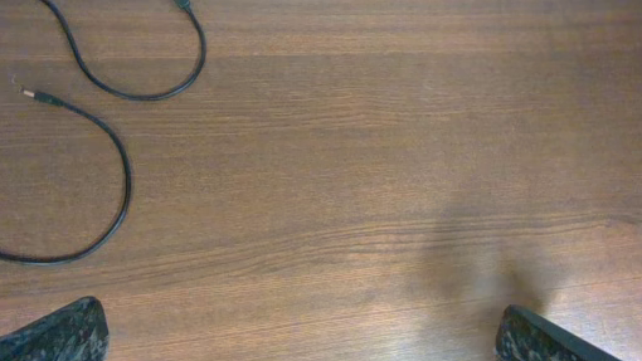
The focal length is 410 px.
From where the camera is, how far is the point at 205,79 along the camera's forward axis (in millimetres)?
509

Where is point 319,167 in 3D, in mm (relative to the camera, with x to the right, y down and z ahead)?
(-3, -16, 513)

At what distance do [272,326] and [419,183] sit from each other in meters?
0.256

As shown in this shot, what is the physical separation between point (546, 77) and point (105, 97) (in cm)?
61.8

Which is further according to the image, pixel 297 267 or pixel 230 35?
pixel 230 35

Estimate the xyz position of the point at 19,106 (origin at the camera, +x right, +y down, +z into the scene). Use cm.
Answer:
(-34.5, -8.5, 45.5)

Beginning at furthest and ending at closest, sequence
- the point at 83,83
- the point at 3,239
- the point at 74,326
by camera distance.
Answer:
the point at 83,83, the point at 3,239, the point at 74,326

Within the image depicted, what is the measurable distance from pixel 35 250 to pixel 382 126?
429 millimetres

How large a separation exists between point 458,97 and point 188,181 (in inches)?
15.11

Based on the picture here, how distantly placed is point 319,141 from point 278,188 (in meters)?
0.080

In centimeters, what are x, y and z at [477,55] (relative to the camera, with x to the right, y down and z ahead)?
(23.0, -18.3, 60.4)

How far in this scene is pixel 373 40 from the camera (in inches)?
22.53

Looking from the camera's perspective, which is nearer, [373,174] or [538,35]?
[373,174]

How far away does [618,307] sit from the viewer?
1.824 feet

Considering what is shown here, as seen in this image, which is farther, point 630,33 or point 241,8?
point 630,33

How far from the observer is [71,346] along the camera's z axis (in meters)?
0.078

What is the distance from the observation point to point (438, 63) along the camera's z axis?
23.07 inches

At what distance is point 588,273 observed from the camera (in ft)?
1.830

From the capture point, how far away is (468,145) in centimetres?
56.5

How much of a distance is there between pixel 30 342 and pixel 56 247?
1.425 feet

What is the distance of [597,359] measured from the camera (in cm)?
7.0

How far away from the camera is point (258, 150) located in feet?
1.648

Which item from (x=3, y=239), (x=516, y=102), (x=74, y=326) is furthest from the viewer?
(x=516, y=102)
